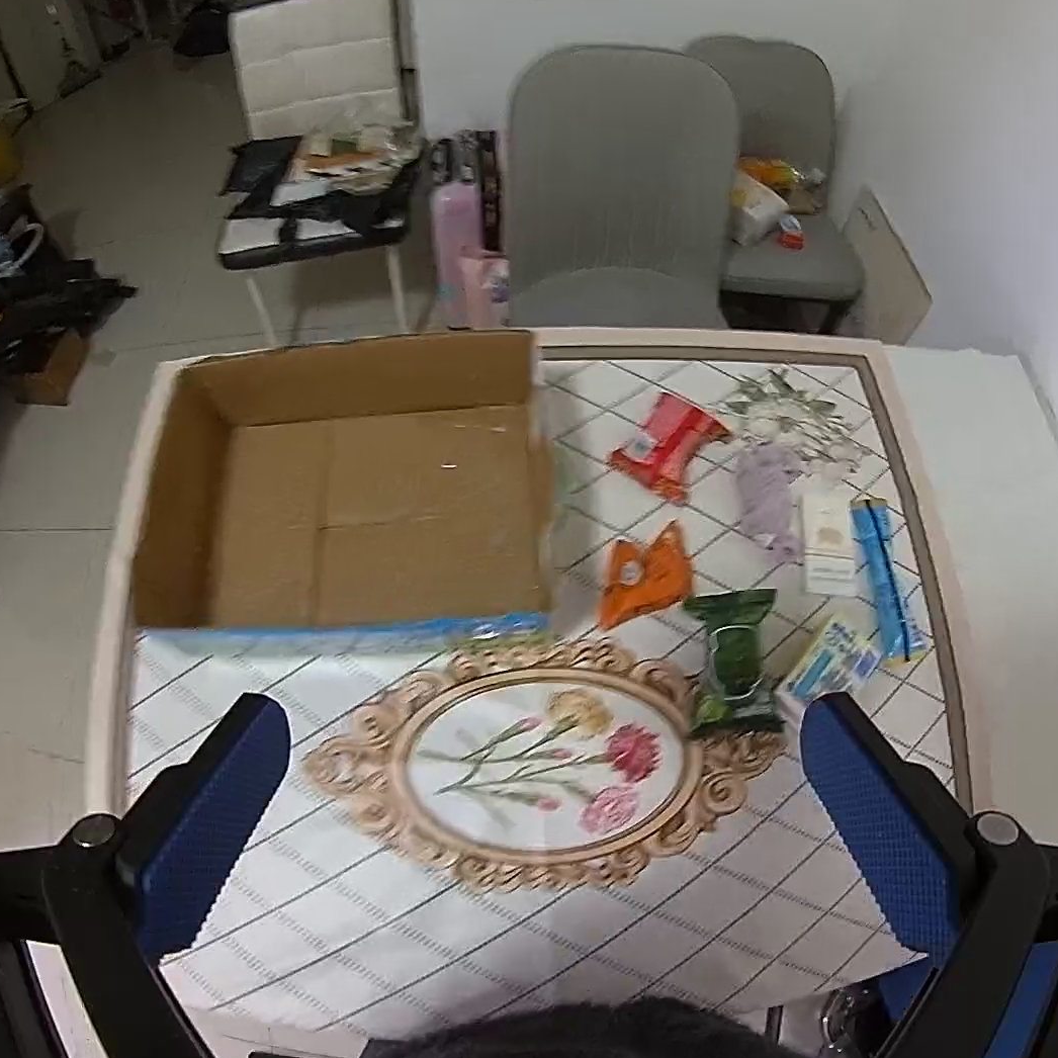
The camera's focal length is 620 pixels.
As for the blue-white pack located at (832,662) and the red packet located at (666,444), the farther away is the red packet.
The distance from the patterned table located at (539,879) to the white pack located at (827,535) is 425 millimeters.
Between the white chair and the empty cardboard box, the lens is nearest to the empty cardboard box.
